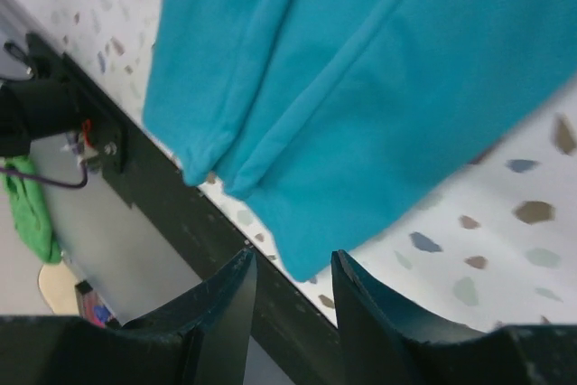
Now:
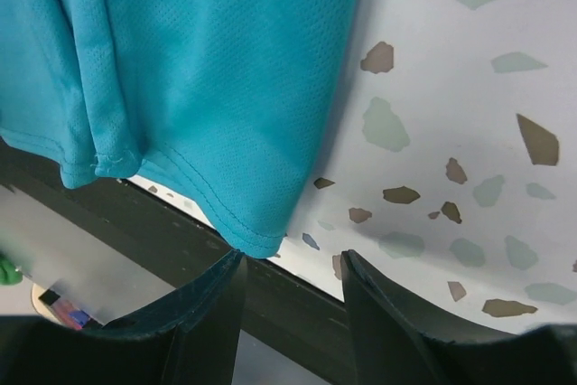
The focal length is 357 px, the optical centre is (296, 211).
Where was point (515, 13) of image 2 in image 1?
[552, 275]
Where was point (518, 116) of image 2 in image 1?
[542, 316]
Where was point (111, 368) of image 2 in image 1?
on the gripper
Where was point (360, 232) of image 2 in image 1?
hidden
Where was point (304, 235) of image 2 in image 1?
hidden
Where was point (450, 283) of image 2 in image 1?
out of view
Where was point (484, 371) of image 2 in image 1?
on the gripper
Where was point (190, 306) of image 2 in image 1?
on the gripper
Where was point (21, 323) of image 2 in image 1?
on the gripper
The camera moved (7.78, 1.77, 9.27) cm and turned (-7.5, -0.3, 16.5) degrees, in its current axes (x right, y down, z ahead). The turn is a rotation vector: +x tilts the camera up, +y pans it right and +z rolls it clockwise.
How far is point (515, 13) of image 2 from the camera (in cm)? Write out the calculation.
Same point in image 1: (552, 275)
Lens distortion: small
Without the rotation = (552, 275) rotated by (7.5, 0.3, -16.5) degrees = (555, 153)
Shift in y = 153 - 13 = 140 px
Pixels from centre = 153 - 211 = -58 px
Depth = (focal length × move down - pixels from centre × move ahead) / shift = (357 × 1.77 - (-58) × 9.27) / 140 = (631.89 - (-537.66)) / 140 = 1169.55 / 140 = 8.4 cm
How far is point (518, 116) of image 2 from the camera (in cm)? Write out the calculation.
Same point in image 1: (542, 316)
Lens distortion: small
Without the rotation = (542, 316) rotated by (7.5, 0.3, -16.5) degrees = (554, 195)
Shift in y = 195 - 116 = 79 px
Pixels from centre = 195 - 211 = -16 px
Depth = (focal length × move down - pixels from centre × move ahead) / shift = (357 × 1.77 - (-16) × 9.27) / 79 = (631.89 - (-148.32)) / 79 = 780.21 / 79 = 9.9 cm
